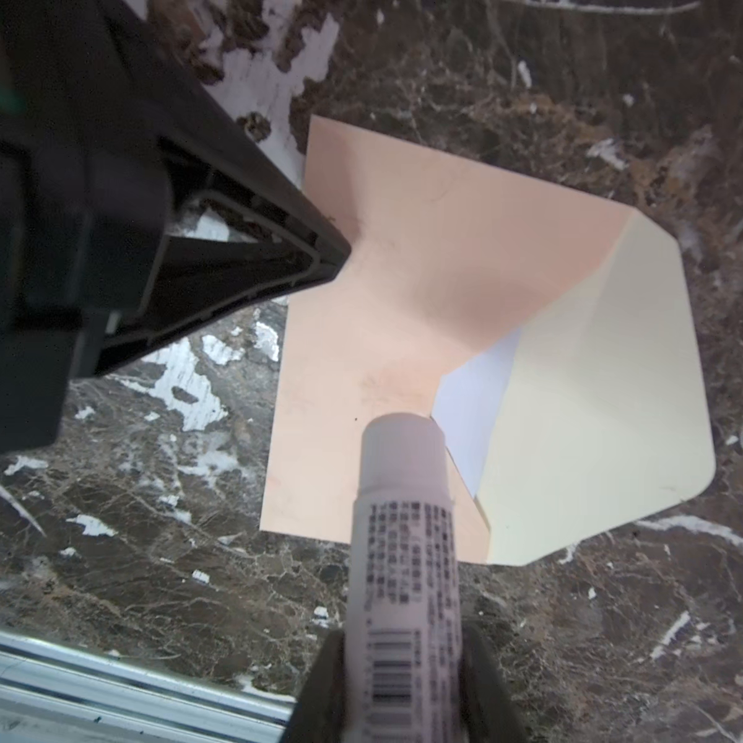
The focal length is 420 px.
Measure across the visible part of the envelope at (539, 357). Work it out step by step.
Actual span ≈ 16.7 cm
Endpoints: (287, 326), (701, 378)
Apparent span = √((701 − 287)² + (378 − 326)²) = 417 px
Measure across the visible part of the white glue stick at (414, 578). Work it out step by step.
Actual span ≈ 2.3 cm
Endpoints: (349, 578), (457, 578)
Apparent span = 457 − 349 = 108 px
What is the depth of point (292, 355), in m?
0.162
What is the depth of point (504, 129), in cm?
13.3
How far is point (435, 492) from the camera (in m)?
0.099
